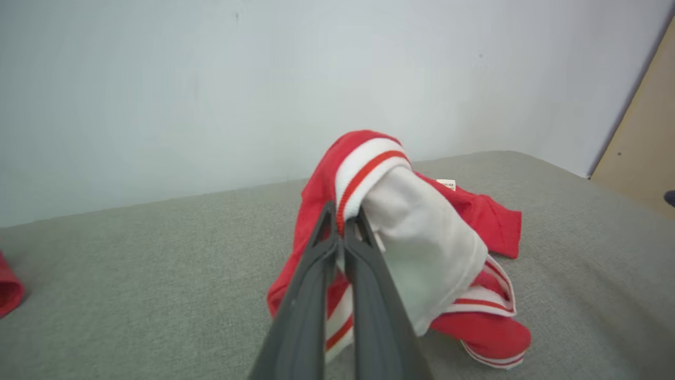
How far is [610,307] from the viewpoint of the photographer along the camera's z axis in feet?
0.769

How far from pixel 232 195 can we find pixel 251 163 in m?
0.161

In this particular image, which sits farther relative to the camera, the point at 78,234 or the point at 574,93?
the point at 574,93

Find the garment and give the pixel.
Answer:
(427, 243)

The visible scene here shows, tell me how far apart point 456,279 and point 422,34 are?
22.54 inches

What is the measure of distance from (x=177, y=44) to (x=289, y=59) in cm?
18.1

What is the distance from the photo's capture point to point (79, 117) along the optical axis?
0.384 meters

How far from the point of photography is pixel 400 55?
0.548 meters

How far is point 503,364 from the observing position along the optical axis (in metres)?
0.171

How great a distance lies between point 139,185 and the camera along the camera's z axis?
0.459m

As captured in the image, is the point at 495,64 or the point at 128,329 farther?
the point at 495,64

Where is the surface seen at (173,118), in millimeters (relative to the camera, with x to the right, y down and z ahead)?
(-279, -111, 437)

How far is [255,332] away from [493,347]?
0.163 metres

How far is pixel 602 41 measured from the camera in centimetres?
77.1

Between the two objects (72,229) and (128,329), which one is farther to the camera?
(72,229)

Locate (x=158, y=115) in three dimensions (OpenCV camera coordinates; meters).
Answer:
(-0.298, -0.113, 0.426)

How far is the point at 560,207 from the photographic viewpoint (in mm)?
394

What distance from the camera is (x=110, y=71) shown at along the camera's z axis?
0.378 metres
